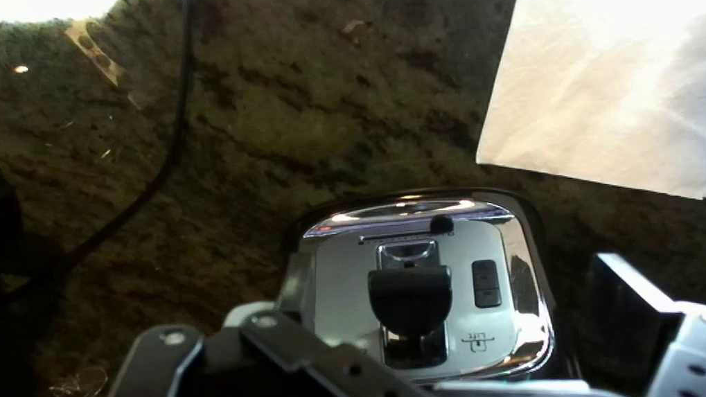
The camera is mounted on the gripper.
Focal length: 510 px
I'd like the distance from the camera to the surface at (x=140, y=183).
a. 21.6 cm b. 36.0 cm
b
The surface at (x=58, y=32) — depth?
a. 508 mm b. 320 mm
b
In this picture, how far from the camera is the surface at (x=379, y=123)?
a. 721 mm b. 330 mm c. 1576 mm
b
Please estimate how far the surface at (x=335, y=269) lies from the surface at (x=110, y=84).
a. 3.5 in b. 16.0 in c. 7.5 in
c
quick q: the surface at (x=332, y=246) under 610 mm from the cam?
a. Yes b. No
a
